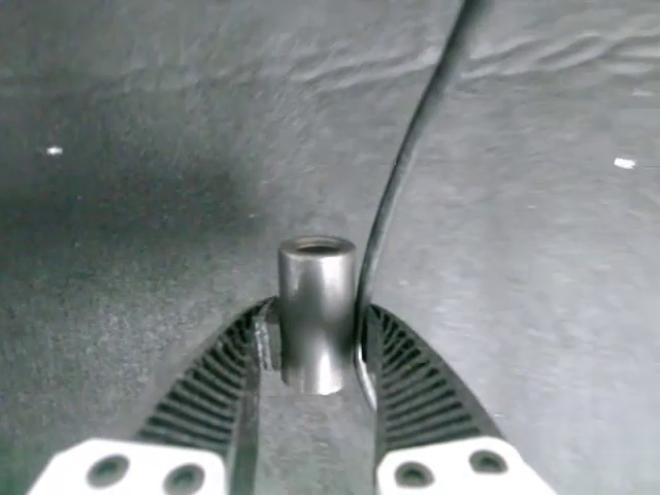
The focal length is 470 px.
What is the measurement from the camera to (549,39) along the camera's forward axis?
17.3 centimetres

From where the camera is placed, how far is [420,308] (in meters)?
0.188

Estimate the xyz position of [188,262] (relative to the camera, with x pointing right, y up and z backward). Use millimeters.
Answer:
(-54, -9, -187)

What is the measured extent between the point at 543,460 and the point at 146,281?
0.178 metres

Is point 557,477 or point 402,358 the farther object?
point 557,477

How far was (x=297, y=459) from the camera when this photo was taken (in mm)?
194

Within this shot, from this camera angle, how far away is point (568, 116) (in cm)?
18.0

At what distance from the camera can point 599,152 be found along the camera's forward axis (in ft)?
0.595

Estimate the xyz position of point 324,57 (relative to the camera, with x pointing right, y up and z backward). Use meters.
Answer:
(0.000, 0.070, -0.179)

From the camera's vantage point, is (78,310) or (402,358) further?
(78,310)

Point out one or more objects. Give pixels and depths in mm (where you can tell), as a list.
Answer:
- upright dark metal sleeve (317, 310): 115 mm
- black cable (413, 155)

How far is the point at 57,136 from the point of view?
18.4 cm

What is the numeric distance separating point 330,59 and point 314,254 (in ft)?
0.320

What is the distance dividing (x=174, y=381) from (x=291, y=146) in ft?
0.362

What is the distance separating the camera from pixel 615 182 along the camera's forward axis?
7.20 inches

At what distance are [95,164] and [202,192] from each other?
4.3 cm

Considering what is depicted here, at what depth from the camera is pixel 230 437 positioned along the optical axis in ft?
0.273
